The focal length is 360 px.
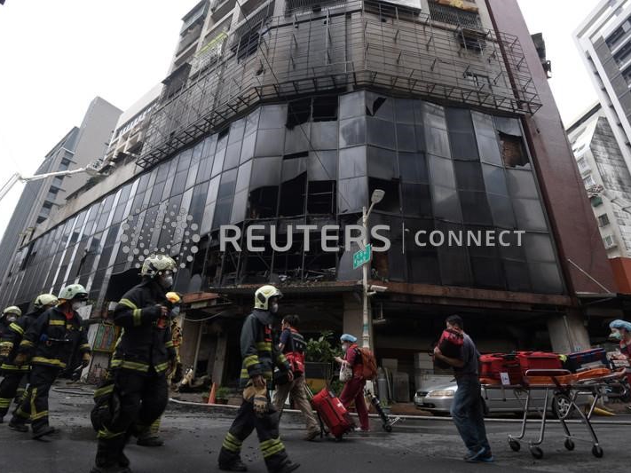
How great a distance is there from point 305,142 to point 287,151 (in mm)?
983

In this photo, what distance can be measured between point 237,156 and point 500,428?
16301 mm

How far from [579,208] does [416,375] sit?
476 inches

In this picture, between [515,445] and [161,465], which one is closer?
[161,465]

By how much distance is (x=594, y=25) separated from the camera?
166 feet

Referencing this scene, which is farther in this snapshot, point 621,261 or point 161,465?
point 621,261

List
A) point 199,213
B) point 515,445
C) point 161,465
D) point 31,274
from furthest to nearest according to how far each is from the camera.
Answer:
point 31,274, point 199,213, point 515,445, point 161,465

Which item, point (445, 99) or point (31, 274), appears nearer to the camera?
point (445, 99)

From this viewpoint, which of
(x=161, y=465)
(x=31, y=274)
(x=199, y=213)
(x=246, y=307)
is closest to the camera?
(x=161, y=465)

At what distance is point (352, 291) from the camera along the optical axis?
44.7 ft

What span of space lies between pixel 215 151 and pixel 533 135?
18150 mm

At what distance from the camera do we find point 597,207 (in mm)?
44858

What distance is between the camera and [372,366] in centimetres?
604

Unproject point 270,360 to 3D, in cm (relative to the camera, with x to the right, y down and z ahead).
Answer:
(-47, 129, 373)

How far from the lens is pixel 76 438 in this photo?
4435mm

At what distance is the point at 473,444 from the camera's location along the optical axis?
399cm

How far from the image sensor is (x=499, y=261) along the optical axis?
51.1 feet

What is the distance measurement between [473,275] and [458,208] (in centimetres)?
320

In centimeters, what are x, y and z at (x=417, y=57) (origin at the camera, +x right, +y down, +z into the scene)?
(598, -1050, 2097)

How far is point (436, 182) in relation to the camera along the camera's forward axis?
16.6 metres

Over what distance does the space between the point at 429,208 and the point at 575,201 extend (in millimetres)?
8698

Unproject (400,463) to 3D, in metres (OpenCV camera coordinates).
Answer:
(0.92, 2.44, 3.85)

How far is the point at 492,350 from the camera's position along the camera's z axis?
16.9m
